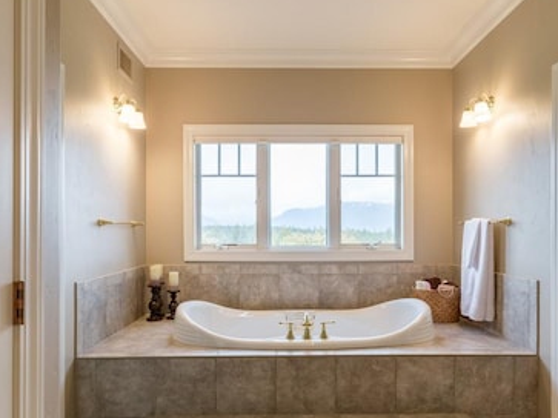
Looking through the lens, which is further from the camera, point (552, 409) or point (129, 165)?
point (129, 165)

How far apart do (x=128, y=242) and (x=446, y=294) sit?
2.38 meters

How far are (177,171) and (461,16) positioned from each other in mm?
2411

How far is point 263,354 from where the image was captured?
2.60 meters

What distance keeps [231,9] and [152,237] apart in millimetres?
1856

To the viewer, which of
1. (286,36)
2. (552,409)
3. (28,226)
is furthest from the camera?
(286,36)

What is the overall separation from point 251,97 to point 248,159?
495 mm

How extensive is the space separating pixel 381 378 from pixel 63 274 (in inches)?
70.5

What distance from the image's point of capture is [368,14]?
312cm

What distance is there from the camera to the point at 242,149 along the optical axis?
13.0 feet

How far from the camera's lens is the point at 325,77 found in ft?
12.7

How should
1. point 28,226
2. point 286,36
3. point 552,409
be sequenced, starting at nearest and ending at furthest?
point 28,226 < point 552,409 < point 286,36

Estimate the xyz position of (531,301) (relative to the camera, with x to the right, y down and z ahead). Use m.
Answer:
(1.43, 0.53, 2.53)

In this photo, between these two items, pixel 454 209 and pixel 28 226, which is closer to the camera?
pixel 28 226

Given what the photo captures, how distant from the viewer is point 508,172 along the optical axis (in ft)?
9.34

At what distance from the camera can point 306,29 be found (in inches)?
133

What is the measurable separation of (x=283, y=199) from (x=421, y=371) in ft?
6.17

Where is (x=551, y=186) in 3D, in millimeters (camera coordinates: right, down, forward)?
(1417, -115, 2346)

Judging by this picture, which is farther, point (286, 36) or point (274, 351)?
point (286, 36)

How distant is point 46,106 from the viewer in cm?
118

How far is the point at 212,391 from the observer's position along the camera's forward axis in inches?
101

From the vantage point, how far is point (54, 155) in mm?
1250

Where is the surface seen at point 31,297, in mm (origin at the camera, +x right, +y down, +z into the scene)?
(-542, 198, 1074)
